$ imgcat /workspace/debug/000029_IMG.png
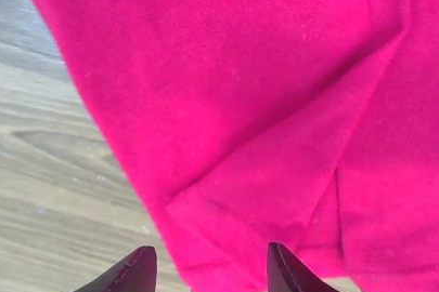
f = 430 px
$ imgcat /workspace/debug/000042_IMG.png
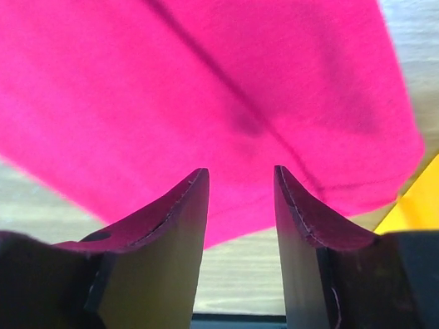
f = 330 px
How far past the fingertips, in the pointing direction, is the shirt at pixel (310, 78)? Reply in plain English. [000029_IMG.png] Something like 5.8 centimetres.
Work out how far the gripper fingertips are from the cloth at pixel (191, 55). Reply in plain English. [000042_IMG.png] I'd put it at 5.9 centimetres.
